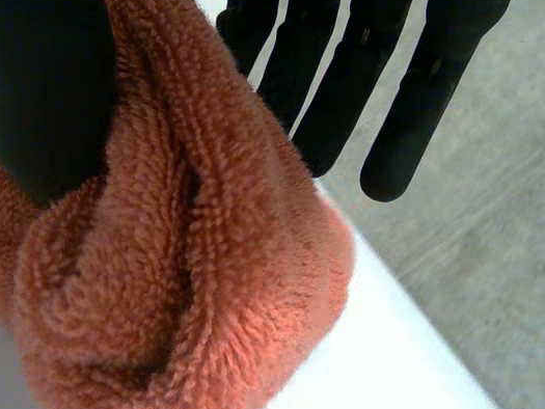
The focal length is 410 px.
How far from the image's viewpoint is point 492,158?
0.550m

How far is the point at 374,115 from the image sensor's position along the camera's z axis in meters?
0.646

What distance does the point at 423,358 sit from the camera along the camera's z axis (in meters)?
0.409

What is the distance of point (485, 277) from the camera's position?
0.531m

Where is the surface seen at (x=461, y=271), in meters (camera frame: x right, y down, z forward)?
(0.248, 0.088, 0.547)

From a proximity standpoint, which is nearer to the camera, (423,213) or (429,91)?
(429,91)

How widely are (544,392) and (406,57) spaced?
48.1cm

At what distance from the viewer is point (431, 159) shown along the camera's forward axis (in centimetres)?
59.1

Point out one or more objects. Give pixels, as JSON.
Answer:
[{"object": "fluffy towel", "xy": [191, 275]}]

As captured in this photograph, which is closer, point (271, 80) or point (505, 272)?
point (271, 80)

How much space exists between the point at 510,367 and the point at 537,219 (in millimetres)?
182

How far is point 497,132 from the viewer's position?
0.552m

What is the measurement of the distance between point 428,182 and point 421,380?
307 millimetres

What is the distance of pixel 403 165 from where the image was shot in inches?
4.91

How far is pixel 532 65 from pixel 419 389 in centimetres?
45.2

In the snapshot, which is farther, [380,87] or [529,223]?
[380,87]

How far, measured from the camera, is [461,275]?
54.6 cm

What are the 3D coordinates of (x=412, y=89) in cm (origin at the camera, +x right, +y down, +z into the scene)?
(4.2, -3.4, 12.3)
